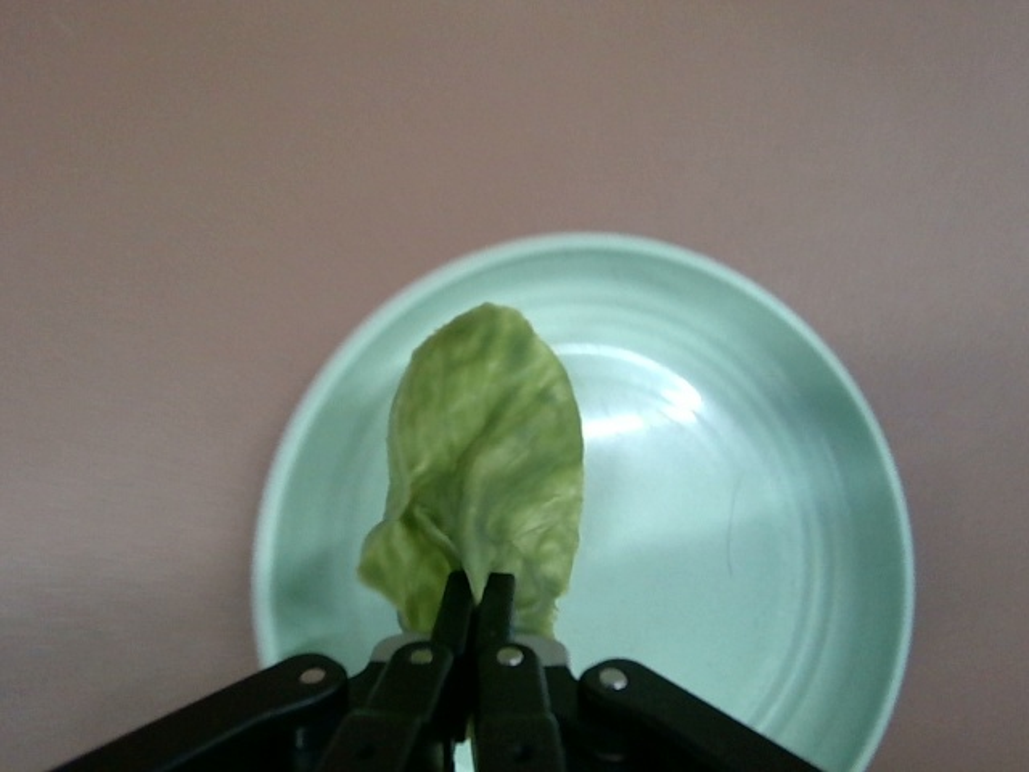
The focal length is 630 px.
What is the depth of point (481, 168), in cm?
21.4
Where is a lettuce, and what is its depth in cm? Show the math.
Location: (484, 497)
Opposite edges: (388, 453), (581, 494)
Span in the image = sqrt((581 - 388)^2 + (494 - 453)^2) = 197 px
Actual span: about 5.5 cm
Depth = focal length * actual span / span in the image = 630 * 5.5 / 197 = 17.6 cm
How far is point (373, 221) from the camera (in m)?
0.206
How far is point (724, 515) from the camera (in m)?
0.208
